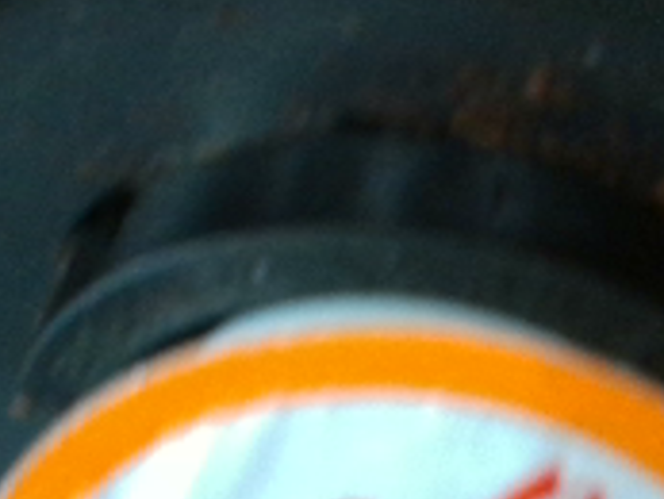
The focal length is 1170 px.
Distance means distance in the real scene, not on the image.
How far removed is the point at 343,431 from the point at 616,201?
2.4 centimetres

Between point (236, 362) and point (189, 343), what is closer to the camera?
point (236, 362)

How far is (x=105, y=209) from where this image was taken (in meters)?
0.082

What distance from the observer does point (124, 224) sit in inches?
3.08

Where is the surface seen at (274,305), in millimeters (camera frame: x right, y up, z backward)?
(-4, -3, -72)

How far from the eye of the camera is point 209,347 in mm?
57

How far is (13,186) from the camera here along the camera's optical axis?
0.081 metres

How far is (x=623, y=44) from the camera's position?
2.52 inches

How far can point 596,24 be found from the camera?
6.4 cm

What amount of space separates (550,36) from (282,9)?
15 mm

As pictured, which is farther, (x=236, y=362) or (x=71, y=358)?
(x=71, y=358)

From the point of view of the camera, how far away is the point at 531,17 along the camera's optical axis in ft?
0.210

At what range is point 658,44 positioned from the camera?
64mm

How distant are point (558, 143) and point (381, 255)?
0.041 ft

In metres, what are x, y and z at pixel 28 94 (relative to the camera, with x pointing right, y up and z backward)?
(-0.019, 0.010, -0.075)

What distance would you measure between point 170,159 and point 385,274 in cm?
1.8

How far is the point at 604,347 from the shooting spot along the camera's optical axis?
0.069 metres

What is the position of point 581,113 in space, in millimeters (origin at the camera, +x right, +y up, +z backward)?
(14, 8, -68)

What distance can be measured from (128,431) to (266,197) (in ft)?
0.063
